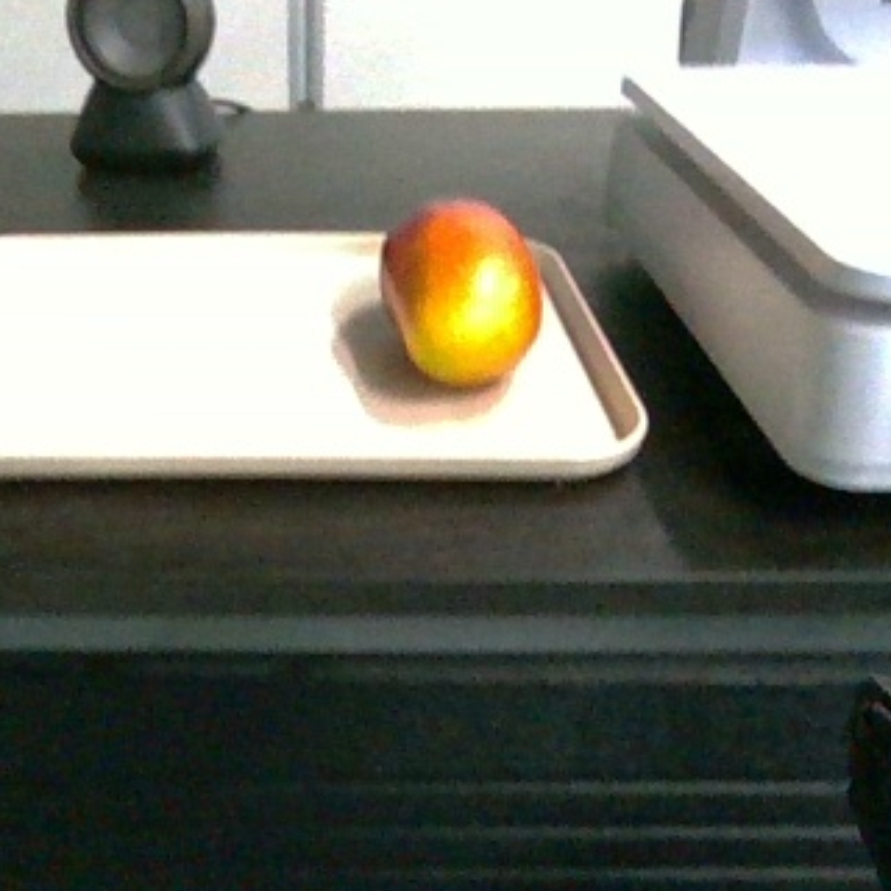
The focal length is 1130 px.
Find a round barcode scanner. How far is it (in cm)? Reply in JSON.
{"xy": [137, 1], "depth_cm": 68.0}
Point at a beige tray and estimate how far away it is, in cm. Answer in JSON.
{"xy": [299, 371], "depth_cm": 46.4}
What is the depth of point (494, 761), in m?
0.372
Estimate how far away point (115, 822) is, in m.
0.382
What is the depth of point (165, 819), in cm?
38.2
